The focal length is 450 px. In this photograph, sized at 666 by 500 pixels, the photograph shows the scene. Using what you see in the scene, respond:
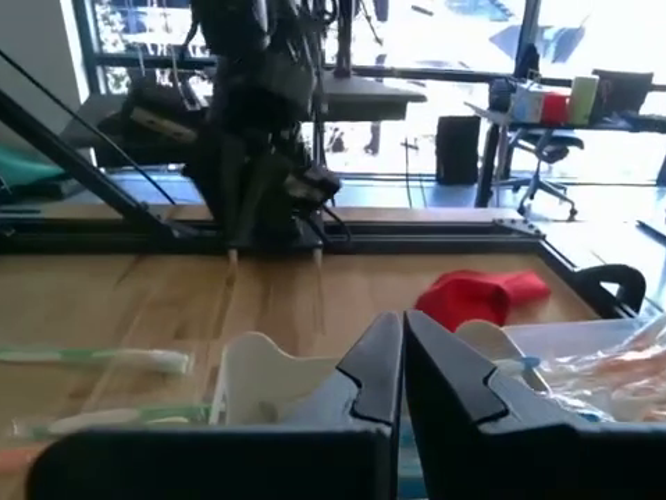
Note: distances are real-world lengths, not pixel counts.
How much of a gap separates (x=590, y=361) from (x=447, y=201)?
285.9 cm

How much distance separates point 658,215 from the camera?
313.3cm

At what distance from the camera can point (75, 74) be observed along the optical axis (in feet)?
9.882

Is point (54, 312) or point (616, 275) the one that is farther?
point (616, 275)

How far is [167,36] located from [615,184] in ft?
11.822

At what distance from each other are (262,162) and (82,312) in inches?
9.79

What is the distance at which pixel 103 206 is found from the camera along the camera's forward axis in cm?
69.3

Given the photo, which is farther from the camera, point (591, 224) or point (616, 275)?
point (591, 224)

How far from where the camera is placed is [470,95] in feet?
10.763

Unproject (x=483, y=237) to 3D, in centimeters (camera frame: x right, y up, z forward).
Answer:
(21.9, 1.8, 63.9)

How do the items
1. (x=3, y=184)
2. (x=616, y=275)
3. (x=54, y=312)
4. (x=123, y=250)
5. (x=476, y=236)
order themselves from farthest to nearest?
(x=3, y=184) → (x=476, y=236) → (x=123, y=250) → (x=616, y=275) → (x=54, y=312)

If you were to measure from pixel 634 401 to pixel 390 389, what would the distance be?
30.7 centimetres

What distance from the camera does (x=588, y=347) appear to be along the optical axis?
1.108ft

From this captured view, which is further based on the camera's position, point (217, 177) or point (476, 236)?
point (476, 236)

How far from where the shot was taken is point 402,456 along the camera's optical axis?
253 millimetres

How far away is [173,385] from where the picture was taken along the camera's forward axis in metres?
0.376

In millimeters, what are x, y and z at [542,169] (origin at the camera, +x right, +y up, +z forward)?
(1672, 642, 3445)

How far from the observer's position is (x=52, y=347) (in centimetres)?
41.6

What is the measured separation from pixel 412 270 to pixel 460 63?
10.215 feet

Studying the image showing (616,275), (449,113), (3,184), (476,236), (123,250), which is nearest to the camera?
(616,275)

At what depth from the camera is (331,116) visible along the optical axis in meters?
1.089

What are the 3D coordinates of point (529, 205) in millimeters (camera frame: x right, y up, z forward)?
(1461, 331, 3233)

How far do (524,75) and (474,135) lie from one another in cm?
52.3
